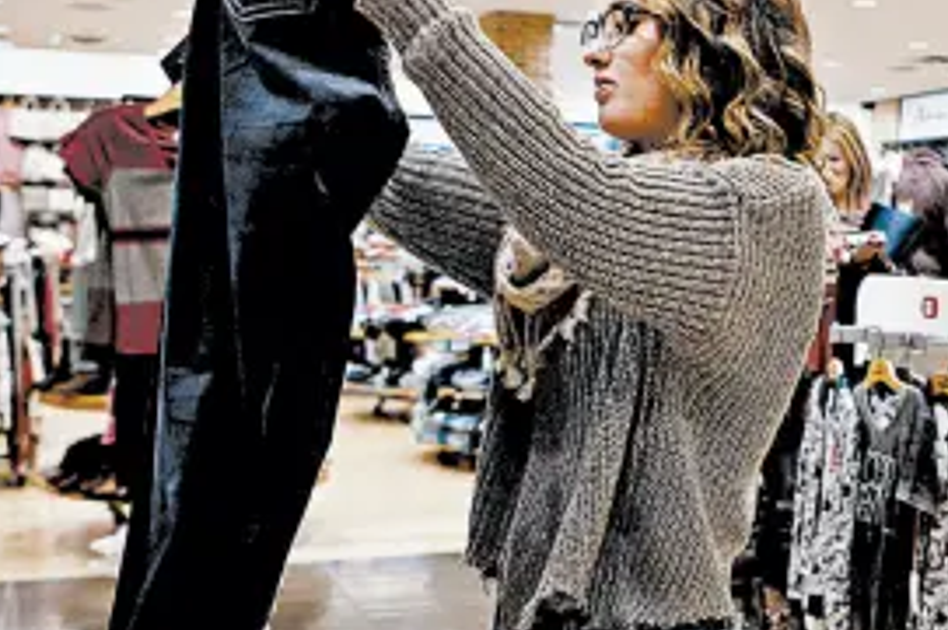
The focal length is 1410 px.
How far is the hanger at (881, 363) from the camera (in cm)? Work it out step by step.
Edge pixels: (881, 330), (879, 390)
Real size ≈ 13.6 cm
Size in the image = sqrt((881 - 879)^2 + (390 - 330)^2) = 60 px
Distance from the camera = focal length * real size / size in the image = 1410 * 13.6 / 60 = 319.6 cm
